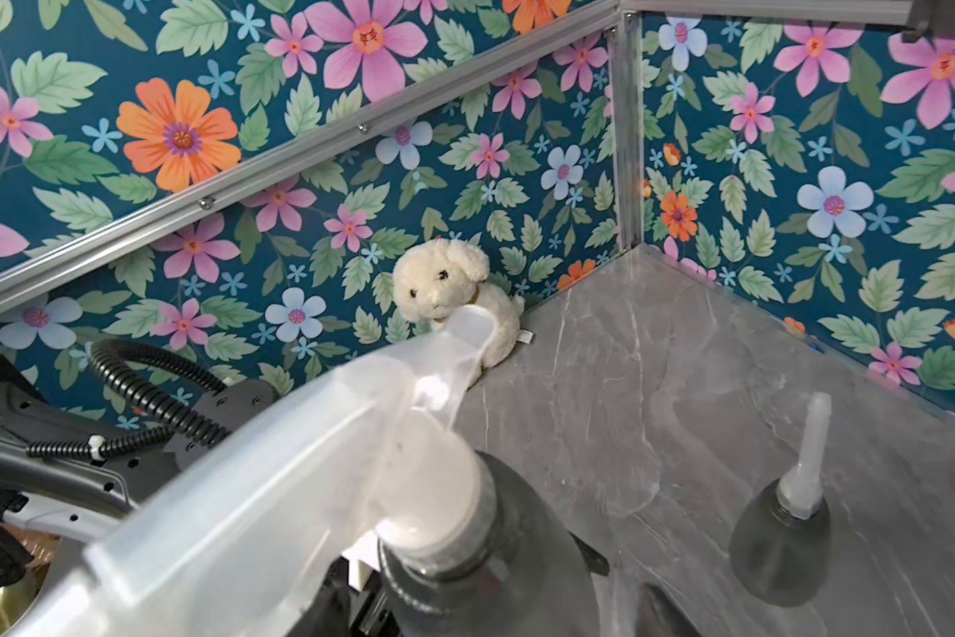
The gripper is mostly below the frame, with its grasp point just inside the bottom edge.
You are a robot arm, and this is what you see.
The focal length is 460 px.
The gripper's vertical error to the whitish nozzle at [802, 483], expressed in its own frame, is 16.2cm down.
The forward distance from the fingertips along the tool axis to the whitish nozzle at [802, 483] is 22.3cm.
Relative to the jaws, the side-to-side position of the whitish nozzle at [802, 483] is 25.6cm to the right.
